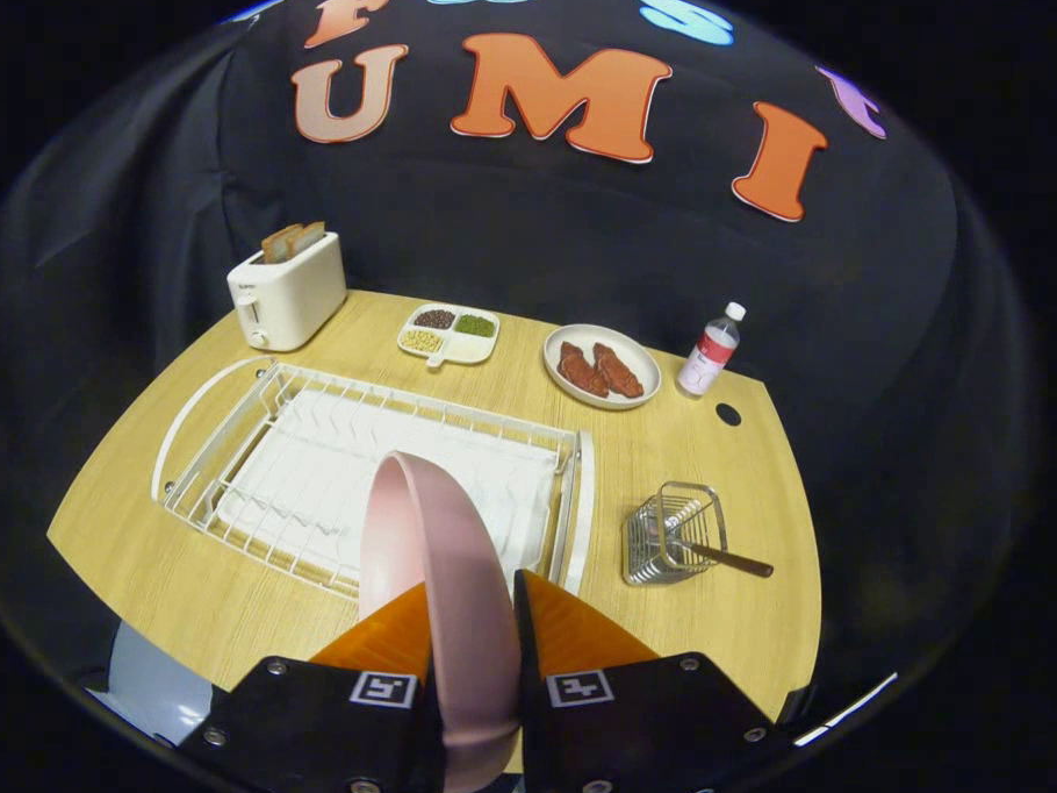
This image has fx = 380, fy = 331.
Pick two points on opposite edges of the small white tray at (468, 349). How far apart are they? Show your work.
Real size ≈ 15.2 cm
Opposite edges: (404, 324), (495, 340)
Size in the image = √((495 - 404)² + (340 - 324)²) = 92 px
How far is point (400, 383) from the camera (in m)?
0.516
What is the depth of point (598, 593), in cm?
33.3
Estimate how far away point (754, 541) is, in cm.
38.2
